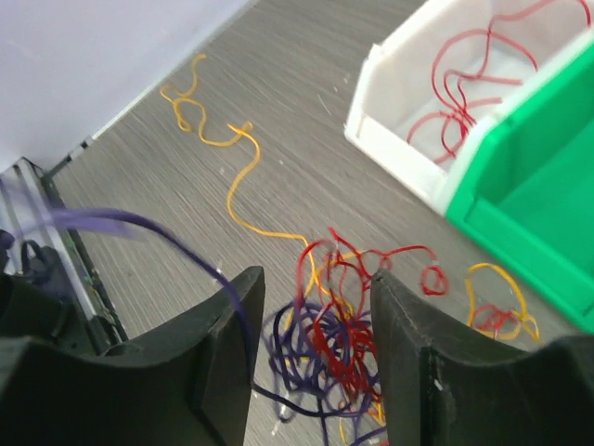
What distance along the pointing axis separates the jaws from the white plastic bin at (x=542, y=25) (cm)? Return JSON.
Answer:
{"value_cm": 24.0}
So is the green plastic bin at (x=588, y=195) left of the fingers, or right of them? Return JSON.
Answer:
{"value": "right"}
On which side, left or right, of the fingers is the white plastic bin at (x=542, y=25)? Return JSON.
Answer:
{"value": "right"}
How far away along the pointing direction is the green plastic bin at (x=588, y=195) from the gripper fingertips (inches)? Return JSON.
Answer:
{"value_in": 4.7}
